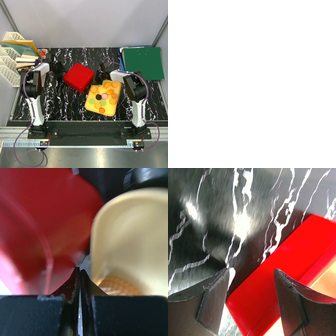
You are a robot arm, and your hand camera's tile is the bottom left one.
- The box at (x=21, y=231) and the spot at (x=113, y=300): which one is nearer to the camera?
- Should be the spot at (x=113, y=300).
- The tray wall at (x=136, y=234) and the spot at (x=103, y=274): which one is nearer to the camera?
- Should be the tray wall at (x=136, y=234).
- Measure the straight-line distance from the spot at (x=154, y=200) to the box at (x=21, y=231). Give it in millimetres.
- Approximately 78 mm.
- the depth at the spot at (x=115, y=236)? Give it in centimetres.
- Estimated at 9.7 cm.
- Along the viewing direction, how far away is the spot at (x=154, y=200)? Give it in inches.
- 2.7 in from the camera.
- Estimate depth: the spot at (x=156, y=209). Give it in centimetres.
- I'd estimate 7.2 cm.
